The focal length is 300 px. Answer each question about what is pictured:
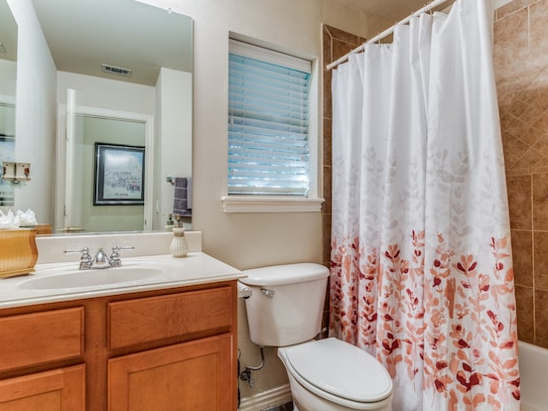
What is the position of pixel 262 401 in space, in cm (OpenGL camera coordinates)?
(-6, -105, -159)

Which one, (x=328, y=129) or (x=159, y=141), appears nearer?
(x=159, y=141)

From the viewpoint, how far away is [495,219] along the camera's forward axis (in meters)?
1.03

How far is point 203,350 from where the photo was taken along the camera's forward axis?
97 cm

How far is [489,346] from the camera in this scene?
1.06 metres

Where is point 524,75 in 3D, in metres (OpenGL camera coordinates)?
(1.32, 0.68, -1.55)

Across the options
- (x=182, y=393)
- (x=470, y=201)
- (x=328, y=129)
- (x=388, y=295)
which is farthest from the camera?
(x=328, y=129)

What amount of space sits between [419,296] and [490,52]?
978 millimetres

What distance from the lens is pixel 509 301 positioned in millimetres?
1000

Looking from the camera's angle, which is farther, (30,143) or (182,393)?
(30,143)

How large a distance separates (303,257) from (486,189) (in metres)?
0.99

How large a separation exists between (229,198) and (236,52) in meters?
0.84

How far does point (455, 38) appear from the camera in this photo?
1.17m

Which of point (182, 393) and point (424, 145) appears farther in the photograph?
point (424, 145)

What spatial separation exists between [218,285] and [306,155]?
3.79 ft

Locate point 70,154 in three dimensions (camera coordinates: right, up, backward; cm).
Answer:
(-87, 22, -127)

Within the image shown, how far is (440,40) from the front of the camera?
1.18m

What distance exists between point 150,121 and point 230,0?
2.57 ft

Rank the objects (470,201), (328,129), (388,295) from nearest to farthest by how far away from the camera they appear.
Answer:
(470,201) → (388,295) → (328,129)

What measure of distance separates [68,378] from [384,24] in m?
2.52

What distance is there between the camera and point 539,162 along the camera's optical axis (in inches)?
58.4

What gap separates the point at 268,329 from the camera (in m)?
1.41

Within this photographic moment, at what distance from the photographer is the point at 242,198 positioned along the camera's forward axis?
1536 mm
